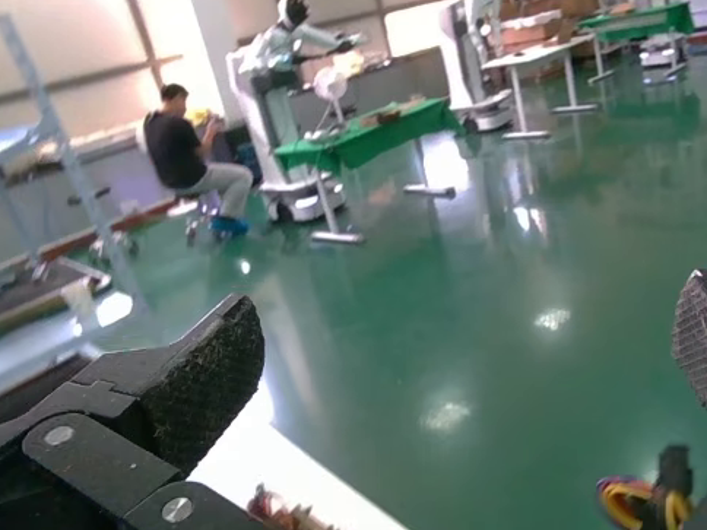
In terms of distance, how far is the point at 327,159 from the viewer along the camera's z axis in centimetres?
369.9

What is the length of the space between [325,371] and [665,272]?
57.23 inches

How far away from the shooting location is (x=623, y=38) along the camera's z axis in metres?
6.120

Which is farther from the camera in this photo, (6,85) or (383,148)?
(6,85)

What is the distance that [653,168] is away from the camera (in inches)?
141.07

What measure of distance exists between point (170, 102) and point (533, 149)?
100.61 inches

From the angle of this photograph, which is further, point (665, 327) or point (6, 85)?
point (6, 85)

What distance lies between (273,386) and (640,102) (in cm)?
394.5

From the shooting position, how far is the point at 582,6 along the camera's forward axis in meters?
6.855

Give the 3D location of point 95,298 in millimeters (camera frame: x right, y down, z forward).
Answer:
(-699, 91, 1826)

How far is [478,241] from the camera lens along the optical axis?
334.8cm

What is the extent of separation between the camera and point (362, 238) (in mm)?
3897

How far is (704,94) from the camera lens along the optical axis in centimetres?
468.7

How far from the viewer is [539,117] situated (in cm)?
538.5

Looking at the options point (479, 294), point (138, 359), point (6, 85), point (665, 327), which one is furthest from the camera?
point (6, 85)

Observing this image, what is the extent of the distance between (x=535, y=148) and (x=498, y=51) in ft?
4.570

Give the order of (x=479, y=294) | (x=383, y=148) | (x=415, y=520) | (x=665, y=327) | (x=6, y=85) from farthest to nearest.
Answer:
(x=6, y=85)
(x=383, y=148)
(x=479, y=294)
(x=665, y=327)
(x=415, y=520)

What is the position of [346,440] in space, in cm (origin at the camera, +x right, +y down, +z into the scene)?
(-1.6, 59.7, 220.3)

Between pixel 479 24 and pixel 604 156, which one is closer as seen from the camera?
pixel 604 156

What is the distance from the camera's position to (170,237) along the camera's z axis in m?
5.067

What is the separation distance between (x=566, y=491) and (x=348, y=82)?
530.5 centimetres

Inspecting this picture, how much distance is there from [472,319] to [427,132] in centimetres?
176.8

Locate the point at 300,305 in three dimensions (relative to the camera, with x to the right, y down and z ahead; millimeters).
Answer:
(-262, 208, 3322)
